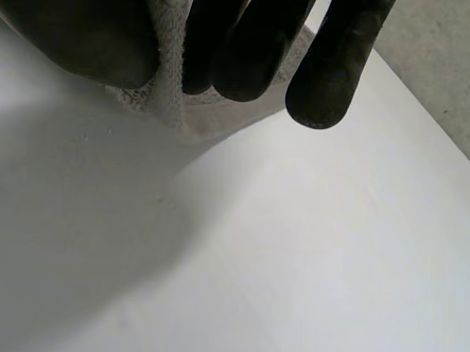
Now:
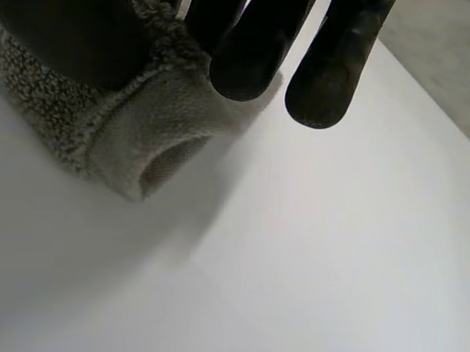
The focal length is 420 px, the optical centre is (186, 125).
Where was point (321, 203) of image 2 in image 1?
[376, 291]
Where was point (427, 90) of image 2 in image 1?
out of view
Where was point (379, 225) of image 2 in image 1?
[428, 316]
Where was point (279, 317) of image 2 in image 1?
out of view
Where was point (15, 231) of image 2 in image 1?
[154, 307]
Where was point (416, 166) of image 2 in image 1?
[467, 256]
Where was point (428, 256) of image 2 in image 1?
out of view
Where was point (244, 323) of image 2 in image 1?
out of view
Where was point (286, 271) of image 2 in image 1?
out of view
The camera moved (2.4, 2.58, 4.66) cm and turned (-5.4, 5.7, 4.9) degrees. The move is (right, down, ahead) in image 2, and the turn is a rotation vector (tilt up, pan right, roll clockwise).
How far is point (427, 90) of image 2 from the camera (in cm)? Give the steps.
Same point in image 1: out of view, so can't triangulate
Depth by eye ~ 58.2 cm
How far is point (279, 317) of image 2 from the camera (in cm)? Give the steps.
Same point in image 1: out of view, so can't triangulate
Depth by eye ~ 15.7 cm
